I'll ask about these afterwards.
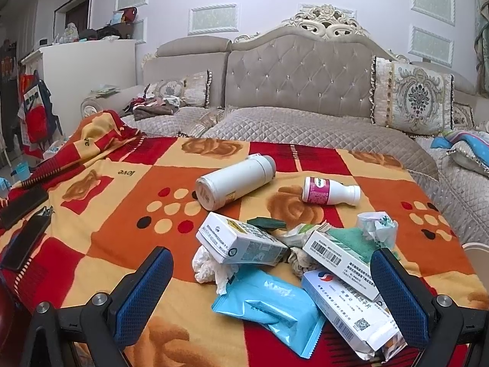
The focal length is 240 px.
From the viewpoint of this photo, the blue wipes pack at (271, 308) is 225 mm away.
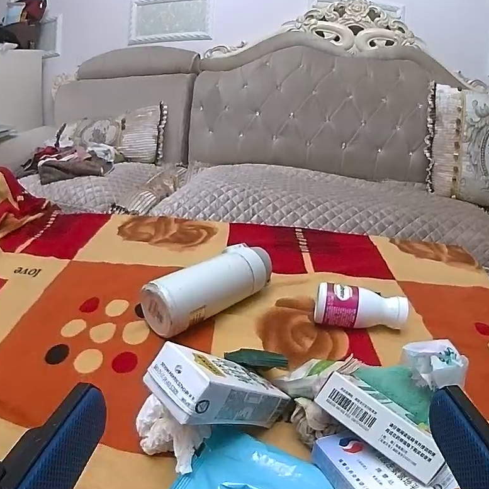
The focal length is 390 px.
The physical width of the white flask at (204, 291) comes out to 62 mm.
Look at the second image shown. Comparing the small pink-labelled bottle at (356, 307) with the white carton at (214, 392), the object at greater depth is the small pink-labelled bottle.
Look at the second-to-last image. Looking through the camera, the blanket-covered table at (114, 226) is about 353 mm away.
